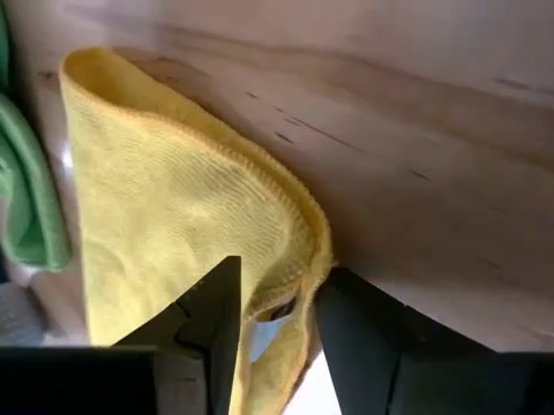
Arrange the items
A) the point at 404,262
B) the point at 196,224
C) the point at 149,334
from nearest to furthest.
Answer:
1. the point at 149,334
2. the point at 404,262
3. the point at 196,224

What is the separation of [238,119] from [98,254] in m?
0.13

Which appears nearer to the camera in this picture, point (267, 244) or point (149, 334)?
point (149, 334)

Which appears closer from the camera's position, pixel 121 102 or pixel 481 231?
pixel 481 231

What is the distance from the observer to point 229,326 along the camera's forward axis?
7.7 cm

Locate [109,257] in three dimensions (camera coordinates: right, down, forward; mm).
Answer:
(-90, 27, 192)

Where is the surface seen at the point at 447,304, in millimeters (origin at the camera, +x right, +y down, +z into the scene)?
(40, 23, 90)

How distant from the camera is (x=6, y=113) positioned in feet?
0.76

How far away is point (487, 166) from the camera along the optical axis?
0.252 feet

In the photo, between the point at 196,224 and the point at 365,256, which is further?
the point at 196,224

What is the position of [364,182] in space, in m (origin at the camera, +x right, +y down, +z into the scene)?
(0.021, -0.006, 0.095)

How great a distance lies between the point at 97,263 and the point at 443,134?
0.19 meters

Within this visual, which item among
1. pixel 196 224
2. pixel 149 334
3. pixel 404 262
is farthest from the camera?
pixel 196 224

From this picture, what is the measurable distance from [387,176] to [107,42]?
130 mm

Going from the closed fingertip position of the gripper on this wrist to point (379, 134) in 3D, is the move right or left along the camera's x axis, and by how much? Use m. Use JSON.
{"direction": "right", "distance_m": 0.022}

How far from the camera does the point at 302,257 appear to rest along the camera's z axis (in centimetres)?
10.6

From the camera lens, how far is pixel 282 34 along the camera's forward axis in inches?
3.81

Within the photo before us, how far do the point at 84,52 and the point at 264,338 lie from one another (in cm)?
13.4

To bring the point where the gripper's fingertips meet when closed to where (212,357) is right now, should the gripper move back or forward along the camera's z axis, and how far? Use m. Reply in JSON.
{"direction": "back", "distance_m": 0.050}

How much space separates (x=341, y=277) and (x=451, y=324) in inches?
1.09

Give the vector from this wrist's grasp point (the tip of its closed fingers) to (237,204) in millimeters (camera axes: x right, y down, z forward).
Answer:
(-15, -21, 8)

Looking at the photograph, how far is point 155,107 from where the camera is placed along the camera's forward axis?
5.19 inches

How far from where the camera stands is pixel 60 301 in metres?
0.35

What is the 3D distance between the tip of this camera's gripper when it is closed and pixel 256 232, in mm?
16

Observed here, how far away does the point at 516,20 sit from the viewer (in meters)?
0.07

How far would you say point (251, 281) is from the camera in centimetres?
12.2
